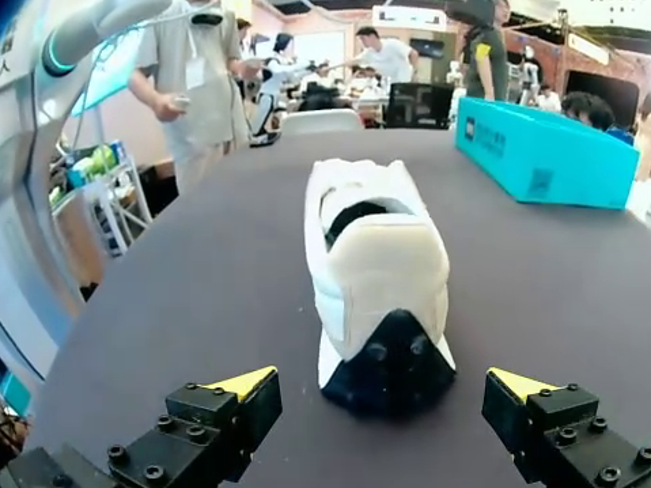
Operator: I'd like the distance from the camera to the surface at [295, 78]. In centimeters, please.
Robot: ~278.8 centimeters
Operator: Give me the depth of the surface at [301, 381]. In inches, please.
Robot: ~7.4 inches
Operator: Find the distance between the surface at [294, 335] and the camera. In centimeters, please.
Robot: ~22.4 centimeters
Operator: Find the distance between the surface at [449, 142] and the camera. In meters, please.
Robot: ~0.724 meters
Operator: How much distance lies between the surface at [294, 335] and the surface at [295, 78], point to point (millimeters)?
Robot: ~3213 millimeters
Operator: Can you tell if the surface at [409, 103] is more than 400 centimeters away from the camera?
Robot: no
